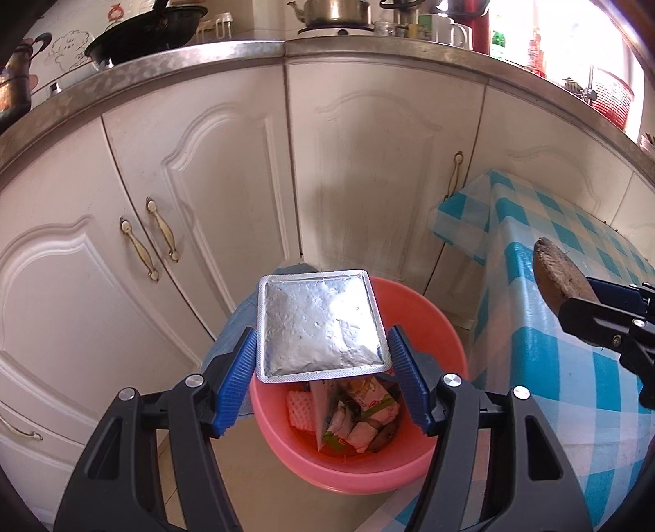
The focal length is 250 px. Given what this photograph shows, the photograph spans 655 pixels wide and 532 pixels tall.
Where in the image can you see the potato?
(561, 278)

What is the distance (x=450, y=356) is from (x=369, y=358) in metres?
0.17

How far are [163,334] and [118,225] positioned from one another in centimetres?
23.5

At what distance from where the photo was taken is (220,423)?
6.3 centimetres

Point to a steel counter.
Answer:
(287, 51)

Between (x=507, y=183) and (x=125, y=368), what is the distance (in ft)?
2.47

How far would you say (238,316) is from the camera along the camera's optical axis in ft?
0.92

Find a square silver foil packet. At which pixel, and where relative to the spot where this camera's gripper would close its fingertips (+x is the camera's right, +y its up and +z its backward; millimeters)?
(321,325), offset (-1, 7, 9)

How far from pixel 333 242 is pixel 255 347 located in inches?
25.53

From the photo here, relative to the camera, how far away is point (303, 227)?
760 mm

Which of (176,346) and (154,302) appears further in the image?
(176,346)

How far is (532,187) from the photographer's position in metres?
0.33

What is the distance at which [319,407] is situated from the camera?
30.9 cm

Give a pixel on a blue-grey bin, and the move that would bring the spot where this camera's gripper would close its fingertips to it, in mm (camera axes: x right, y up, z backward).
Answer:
(229, 327), offset (-111, -36, -144)

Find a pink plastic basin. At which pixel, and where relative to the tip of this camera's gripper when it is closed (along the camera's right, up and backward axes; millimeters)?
(409, 459), offset (74, -130, -30)

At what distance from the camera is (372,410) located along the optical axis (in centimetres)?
31.8

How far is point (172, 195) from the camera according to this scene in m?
0.34

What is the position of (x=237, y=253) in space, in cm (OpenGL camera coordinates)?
(-19.7, 3.4, -55.1)

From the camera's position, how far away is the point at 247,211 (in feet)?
1.75

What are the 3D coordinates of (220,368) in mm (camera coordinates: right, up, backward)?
(-39, -38, -83)

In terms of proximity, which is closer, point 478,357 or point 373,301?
point 373,301

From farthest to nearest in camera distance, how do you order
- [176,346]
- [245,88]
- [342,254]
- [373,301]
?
[342,254], [176,346], [245,88], [373,301]
